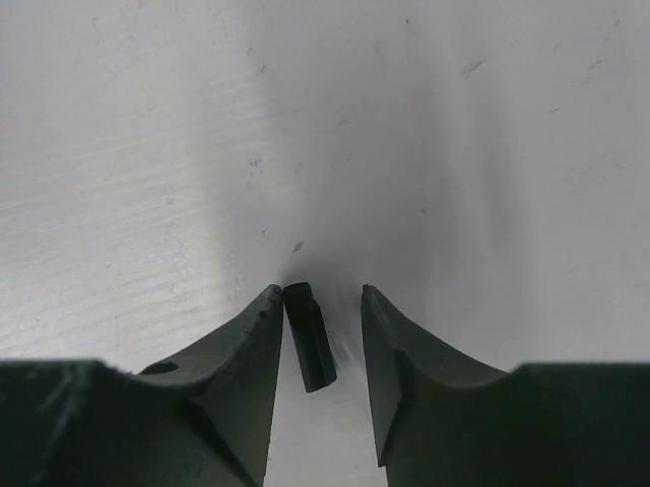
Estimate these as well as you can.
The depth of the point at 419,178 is 142 mm.
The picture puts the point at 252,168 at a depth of 141 mm.
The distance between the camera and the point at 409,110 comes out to 138 mm.
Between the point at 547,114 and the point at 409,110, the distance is 49 mm.
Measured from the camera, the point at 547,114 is 139 mm away.
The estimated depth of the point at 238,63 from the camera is 136 mm.
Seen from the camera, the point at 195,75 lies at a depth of 136 mm.
